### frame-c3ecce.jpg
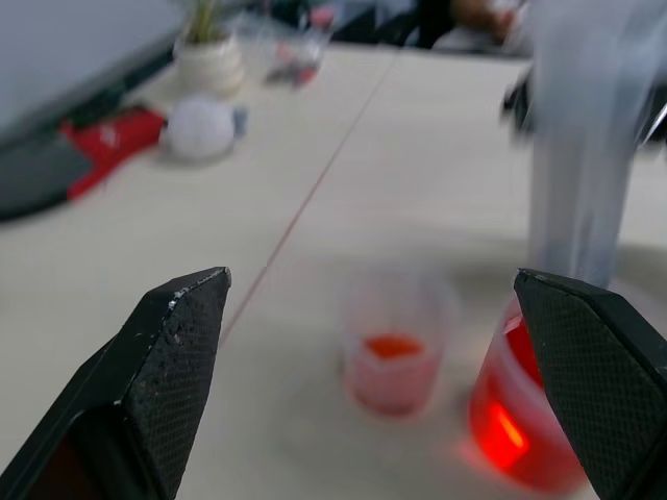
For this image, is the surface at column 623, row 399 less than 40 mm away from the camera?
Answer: no
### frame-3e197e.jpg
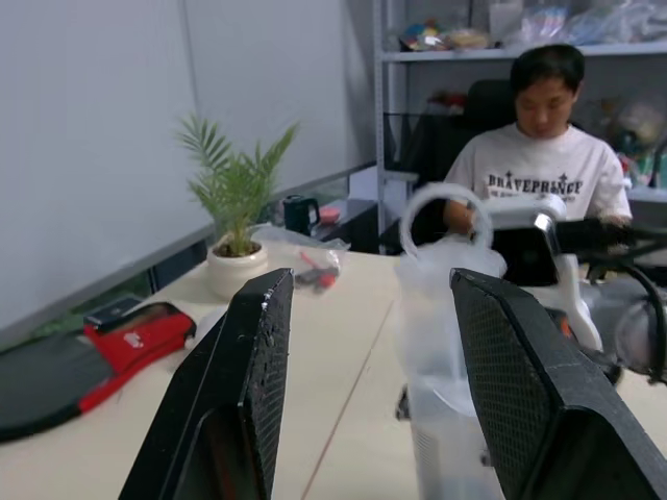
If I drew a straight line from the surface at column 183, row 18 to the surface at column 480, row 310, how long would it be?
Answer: 1071 mm
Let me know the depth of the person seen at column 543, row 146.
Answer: 1134 mm
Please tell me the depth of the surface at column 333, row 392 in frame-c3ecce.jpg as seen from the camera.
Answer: 291 mm
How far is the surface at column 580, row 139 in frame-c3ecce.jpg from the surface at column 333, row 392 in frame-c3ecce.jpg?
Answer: 225 mm
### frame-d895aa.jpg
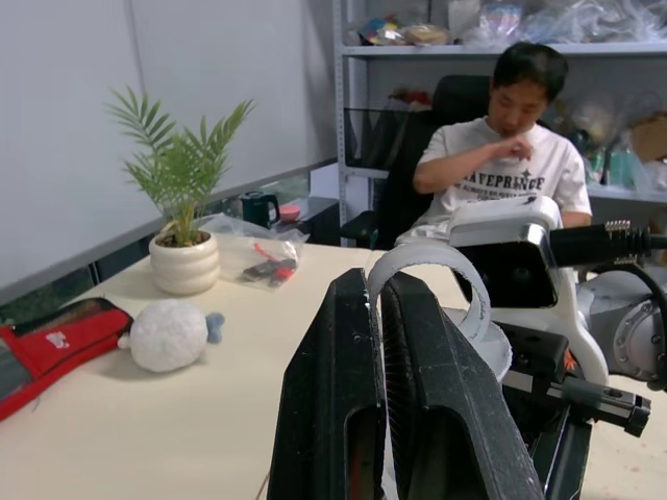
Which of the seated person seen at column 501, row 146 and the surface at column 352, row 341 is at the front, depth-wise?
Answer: the surface at column 352, row 341
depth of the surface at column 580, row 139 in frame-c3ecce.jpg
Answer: 131 mm
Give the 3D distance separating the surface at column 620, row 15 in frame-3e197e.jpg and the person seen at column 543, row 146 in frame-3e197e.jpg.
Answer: 531 mm
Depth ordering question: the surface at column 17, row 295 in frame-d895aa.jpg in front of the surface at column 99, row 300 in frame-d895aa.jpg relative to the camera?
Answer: no
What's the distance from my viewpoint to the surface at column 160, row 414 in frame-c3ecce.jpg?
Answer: 64 mm
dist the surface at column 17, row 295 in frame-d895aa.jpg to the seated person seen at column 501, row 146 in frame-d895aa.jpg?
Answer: 1142 mm
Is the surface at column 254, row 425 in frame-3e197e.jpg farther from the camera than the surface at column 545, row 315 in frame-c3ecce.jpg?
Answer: no
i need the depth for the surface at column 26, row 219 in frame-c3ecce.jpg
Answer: 448 mm
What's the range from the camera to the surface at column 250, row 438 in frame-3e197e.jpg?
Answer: 63 mm
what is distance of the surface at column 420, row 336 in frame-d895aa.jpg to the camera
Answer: 70 mm
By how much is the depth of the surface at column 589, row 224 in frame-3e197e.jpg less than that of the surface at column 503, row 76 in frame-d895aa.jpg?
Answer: 814 mm
